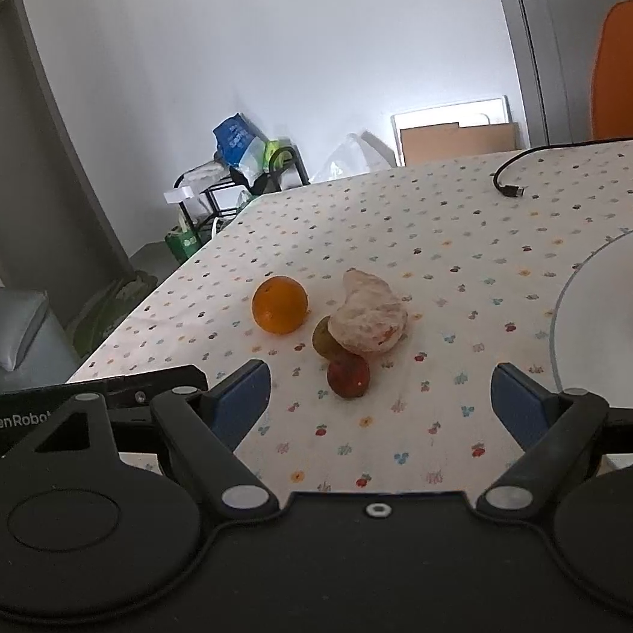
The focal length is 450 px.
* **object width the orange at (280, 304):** 4.1 cm
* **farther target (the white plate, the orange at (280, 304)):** the orange
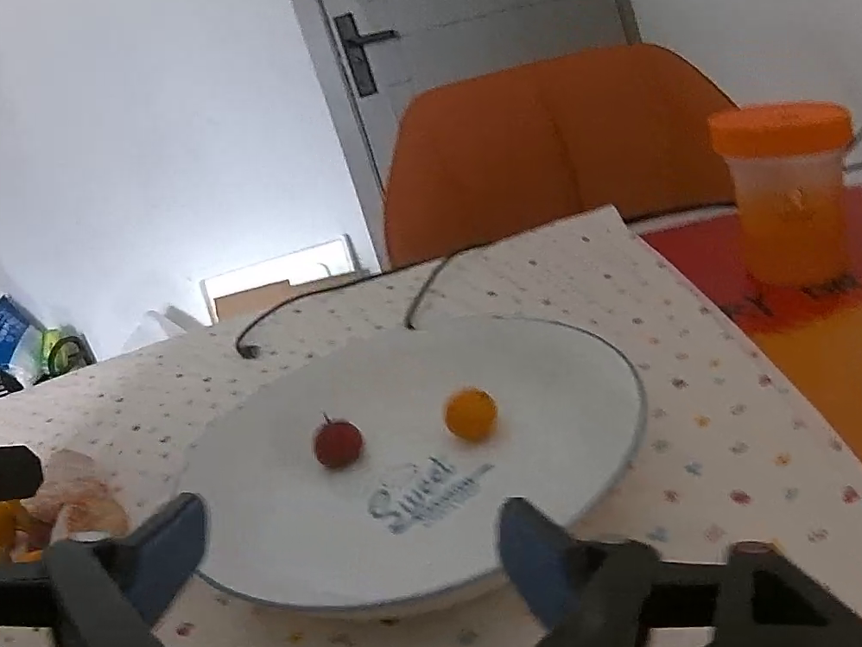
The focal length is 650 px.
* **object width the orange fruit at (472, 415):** 2.5 cm
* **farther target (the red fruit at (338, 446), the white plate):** the red fruit
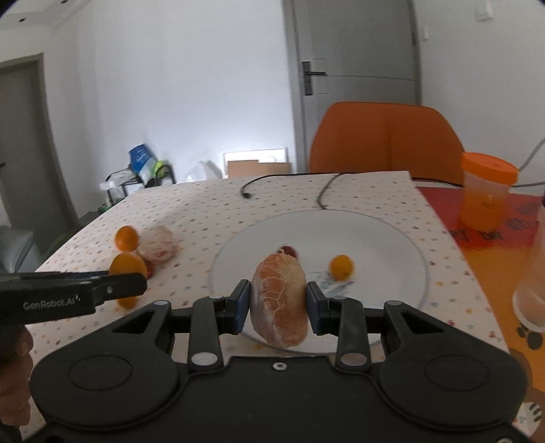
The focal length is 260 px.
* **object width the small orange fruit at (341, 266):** 2.6 cm
